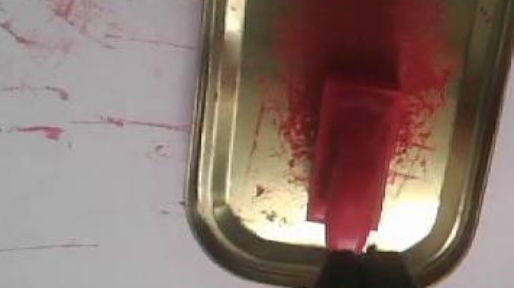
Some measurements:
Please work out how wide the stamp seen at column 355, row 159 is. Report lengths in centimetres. Close to 2.1 cm.
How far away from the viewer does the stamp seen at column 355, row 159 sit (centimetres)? Its depth is about 19.2 cm.
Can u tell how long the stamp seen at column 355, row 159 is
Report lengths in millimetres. About 46 mm.
